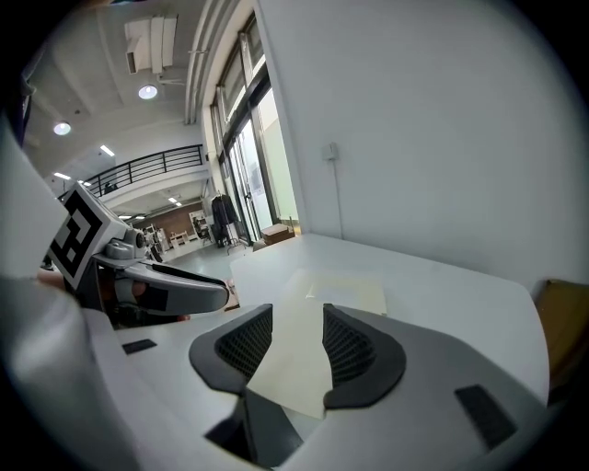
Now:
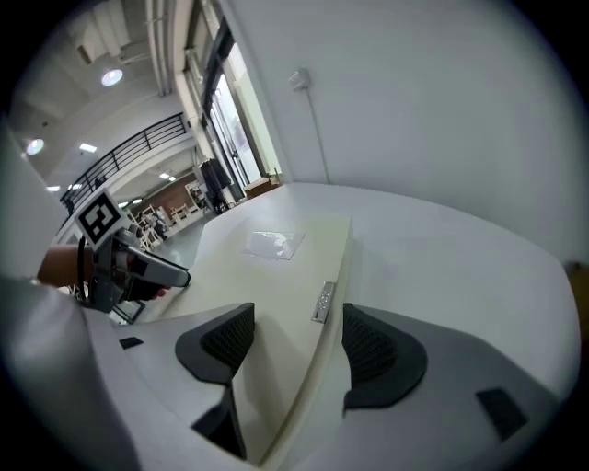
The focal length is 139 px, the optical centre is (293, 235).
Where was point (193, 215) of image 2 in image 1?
[192, 244]
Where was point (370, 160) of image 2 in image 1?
[380, 225]
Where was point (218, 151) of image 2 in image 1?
[231, 188]
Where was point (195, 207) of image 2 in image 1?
[195, 236]
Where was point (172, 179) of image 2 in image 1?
[178, 205]
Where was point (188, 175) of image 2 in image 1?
[194, 203]
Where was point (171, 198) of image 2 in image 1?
[174, 222]
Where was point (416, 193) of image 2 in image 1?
[414, 251]
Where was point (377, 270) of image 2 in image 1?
[396, 308]
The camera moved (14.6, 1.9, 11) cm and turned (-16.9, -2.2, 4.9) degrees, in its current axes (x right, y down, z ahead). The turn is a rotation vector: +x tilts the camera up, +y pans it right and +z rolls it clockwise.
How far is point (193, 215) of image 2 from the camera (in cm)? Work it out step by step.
Match in image 1: (192, 244)
Lens distortion: too large to triangulate
Depth by eye ≈ 461.6 cm
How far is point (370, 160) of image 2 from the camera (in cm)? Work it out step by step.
Match in image 1: (380, 225)
Lens distortion: too large to triangulate
Depth by eye ≈ 43.8 cm
